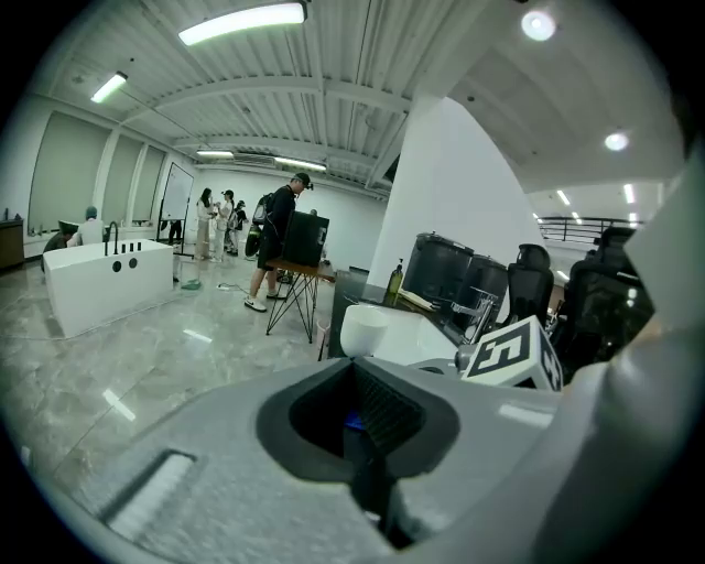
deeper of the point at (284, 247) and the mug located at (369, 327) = the point at (284, 247)
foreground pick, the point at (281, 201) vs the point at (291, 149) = the point at (281, 201)
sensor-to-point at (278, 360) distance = 1.31 meters
